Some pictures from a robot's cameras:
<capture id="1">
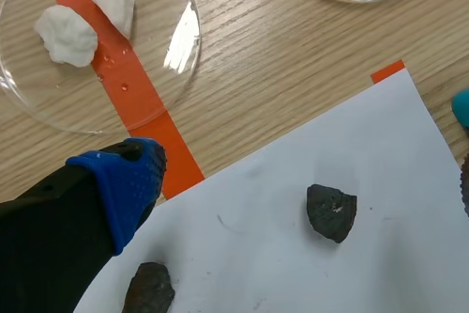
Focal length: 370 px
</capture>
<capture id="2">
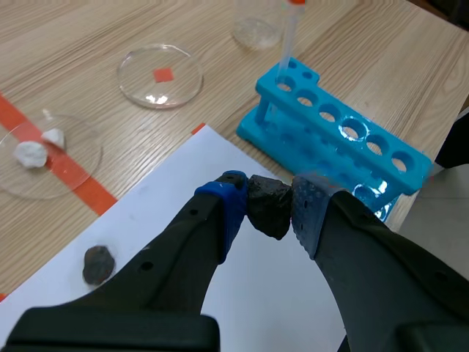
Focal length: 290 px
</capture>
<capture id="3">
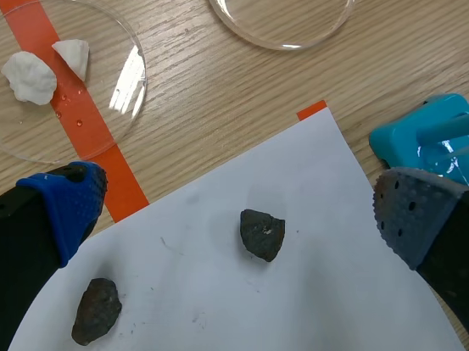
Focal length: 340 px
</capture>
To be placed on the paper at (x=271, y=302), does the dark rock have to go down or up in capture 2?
down
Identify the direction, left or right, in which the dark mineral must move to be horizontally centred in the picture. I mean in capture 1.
left
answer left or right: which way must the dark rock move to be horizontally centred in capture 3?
right
